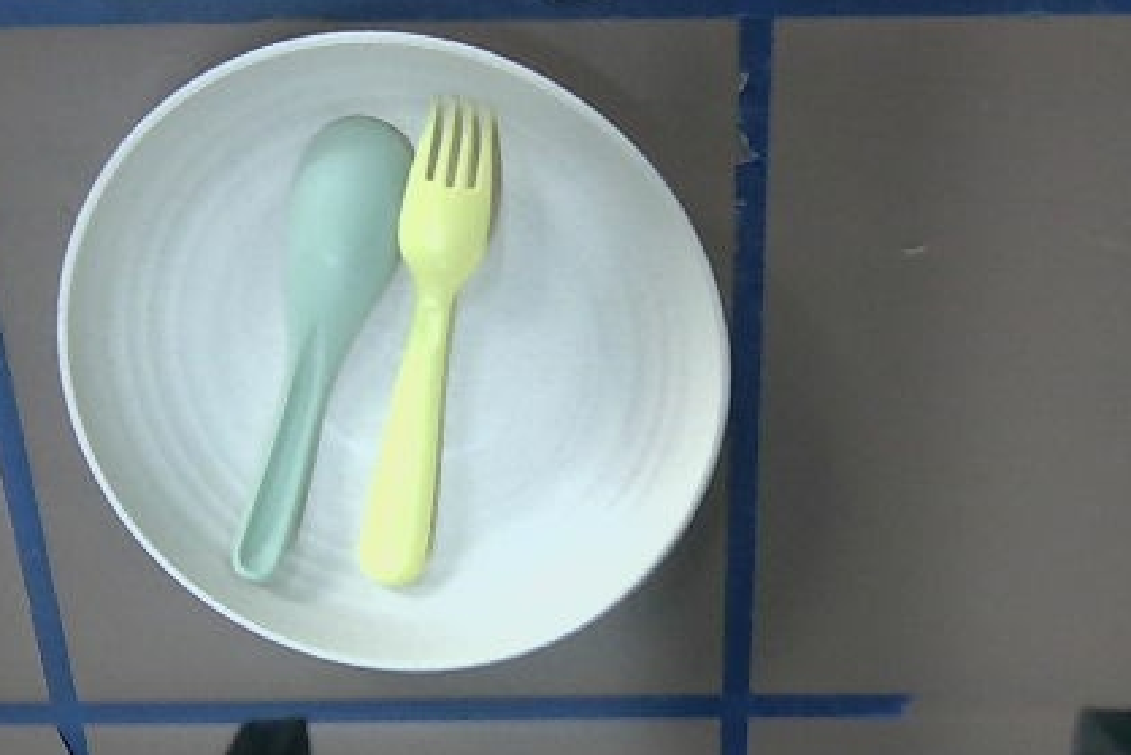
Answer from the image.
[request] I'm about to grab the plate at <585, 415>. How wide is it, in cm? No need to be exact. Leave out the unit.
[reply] 20
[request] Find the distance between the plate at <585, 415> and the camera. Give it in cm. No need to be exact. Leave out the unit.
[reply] 40
